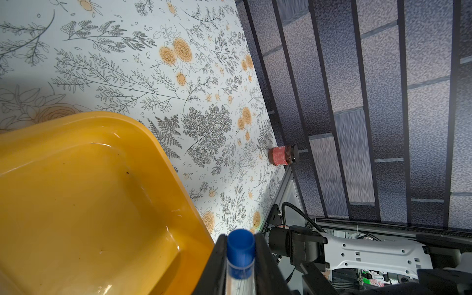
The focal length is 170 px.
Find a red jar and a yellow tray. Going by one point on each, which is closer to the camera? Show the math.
Red jar: at (282, 155), depth: about 50.4 cm
Yellow tray: at (102, 226), depth: about 18.3 cm
Comparison: 18.3 < 50.4
Answer: yellow tray
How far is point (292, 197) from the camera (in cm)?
67.0
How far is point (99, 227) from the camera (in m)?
0.182
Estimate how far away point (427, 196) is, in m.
0.515
